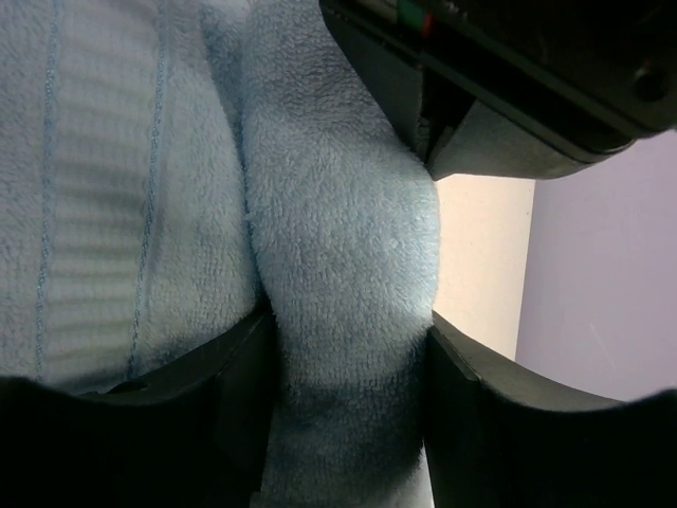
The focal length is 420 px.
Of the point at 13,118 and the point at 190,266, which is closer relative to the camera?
the point at 13,118

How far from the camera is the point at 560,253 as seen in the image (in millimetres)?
589

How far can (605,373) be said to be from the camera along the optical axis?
0.532 m

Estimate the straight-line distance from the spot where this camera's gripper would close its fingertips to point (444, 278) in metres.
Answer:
0.187

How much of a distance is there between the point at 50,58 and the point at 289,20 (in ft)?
0.190

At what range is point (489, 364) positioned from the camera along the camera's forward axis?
0.089 m

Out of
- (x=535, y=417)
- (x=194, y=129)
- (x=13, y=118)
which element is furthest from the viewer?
(x=194, y=129)

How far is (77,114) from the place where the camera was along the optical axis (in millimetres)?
86

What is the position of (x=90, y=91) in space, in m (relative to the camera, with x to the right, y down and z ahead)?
(-0.055, -0.036, 0.088)

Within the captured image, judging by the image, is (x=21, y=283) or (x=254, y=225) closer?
(x=21, y=283)

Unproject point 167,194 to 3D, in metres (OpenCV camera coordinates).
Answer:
(-0.045, -0.017, 0.104)

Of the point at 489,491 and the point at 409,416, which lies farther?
the point at 409,416

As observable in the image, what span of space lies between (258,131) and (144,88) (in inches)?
1.19

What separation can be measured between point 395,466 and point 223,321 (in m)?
0.064

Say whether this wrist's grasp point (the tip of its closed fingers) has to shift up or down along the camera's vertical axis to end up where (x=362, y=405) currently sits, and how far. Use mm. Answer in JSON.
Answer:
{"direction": "down", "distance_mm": 22}

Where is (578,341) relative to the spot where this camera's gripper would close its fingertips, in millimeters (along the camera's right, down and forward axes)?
(312, 91, 406)

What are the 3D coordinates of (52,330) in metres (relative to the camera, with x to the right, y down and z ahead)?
(-0.062, 0.015, 0.086)

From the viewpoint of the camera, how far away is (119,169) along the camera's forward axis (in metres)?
0.094

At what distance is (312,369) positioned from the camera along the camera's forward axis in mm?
118

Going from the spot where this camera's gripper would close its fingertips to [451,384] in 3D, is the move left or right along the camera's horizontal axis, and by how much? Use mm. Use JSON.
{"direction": "right", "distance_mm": 24}

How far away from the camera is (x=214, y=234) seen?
0.371ft

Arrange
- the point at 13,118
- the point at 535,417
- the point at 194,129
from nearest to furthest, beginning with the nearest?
the point at 535,417 < the point at 13,118 < the point at 194,129

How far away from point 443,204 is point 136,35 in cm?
24.5

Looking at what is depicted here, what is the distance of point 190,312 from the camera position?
0.110 metres

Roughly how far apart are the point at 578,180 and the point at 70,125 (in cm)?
65.2

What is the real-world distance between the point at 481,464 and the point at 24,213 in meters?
0.097

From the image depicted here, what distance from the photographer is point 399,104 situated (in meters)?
0.087
